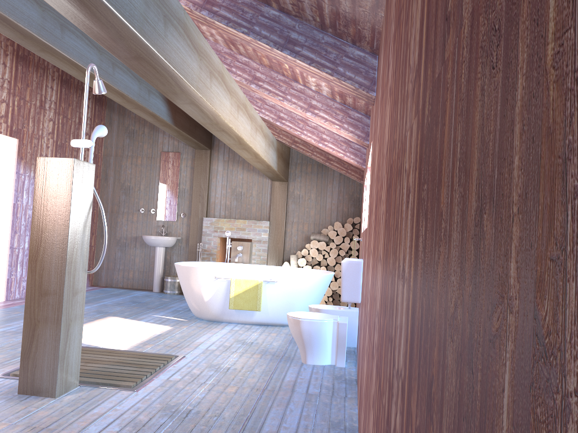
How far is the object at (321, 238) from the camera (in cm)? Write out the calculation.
Endpoints: (310, 235), (330, 240)
True size ≈ 32.8 cm
Apparent size = √((330 − 310)² + (240 − 235)²) = 21 px
Focal length ≈ 500 px
Distance from the camera = focal length × true size ÷ apparent size = 500 × 32.8 ÷ 21 = 781.0 cm
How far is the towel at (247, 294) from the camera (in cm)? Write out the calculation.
Endpoints: (230, 294), (262, 294)
True size ≈ 36.5 cm
Apparent size = 262 − 230 = 32 px
Distance from the camera = focal length × true size ÷ apparent size = 500 × 36.5 ÷ 32 = 570.3 cm
